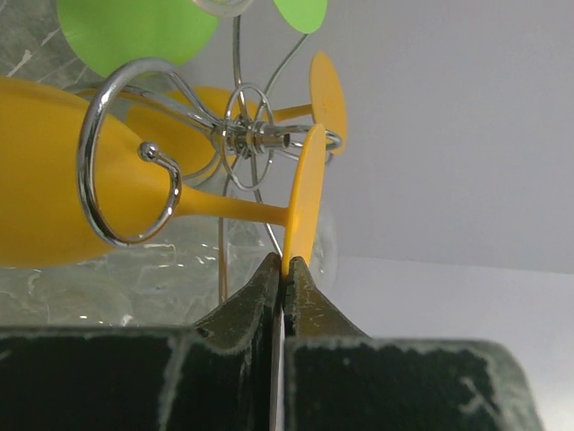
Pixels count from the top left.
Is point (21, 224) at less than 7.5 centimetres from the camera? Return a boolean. False
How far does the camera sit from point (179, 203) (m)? 0.153 metres
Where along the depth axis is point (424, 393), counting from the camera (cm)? 3.1 centimetres
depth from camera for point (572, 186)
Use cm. 57.6 centimetres
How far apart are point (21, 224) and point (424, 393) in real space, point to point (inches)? 6.0 inches
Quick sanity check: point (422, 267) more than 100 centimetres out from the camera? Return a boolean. False
